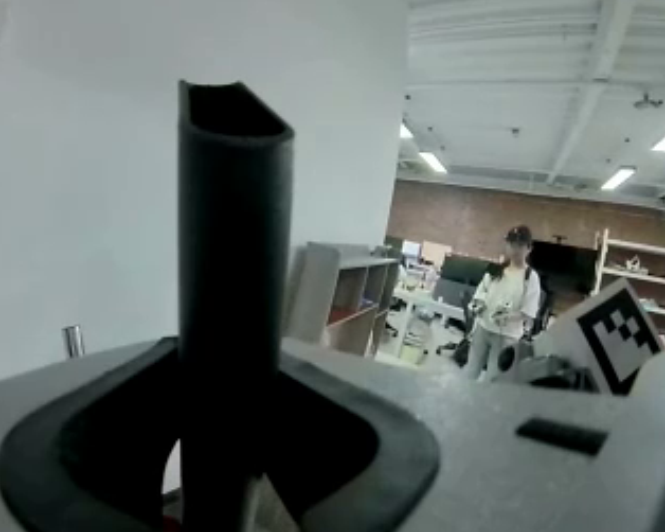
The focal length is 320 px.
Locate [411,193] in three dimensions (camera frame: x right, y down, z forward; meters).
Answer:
(1.461, -1.245, 5.920)

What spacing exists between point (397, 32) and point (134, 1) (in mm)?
1805

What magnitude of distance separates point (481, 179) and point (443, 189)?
746mm

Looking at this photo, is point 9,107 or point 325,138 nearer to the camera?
point 9,107

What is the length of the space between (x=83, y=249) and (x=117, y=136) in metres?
0.25

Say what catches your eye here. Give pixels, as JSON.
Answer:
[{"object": "nozzle", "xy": [234, 268]}]

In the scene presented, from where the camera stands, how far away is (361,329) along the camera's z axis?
5.296 feet

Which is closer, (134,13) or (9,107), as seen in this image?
(9,107)

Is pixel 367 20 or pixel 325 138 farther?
pixel 367 20

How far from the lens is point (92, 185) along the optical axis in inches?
19.36

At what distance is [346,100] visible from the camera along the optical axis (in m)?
1.30

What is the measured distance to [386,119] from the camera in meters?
1.75

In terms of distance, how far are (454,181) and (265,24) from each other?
6063 millimetres

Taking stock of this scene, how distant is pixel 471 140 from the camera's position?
480.0cm

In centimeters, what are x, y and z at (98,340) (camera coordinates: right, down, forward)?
(-50.5, 19.7, 60.1)

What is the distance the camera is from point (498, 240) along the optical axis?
244.03 inches

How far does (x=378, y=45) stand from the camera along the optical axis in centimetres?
152.5

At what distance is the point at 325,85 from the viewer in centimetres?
113.8
